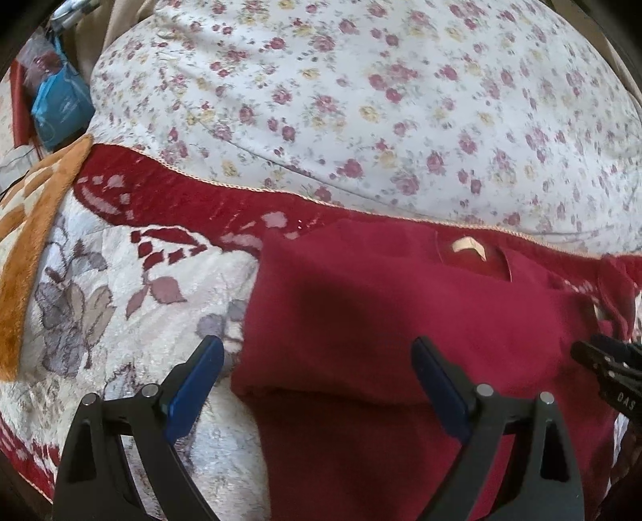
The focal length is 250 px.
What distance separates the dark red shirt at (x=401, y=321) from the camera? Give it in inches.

5.7 inches

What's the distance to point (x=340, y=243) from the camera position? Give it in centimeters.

22.6 centimeters

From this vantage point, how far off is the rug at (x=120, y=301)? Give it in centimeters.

19.9 centimeters

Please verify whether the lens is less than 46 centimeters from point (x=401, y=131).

yes

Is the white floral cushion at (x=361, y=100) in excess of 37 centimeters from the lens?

no

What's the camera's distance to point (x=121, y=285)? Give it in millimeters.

213 millimeters

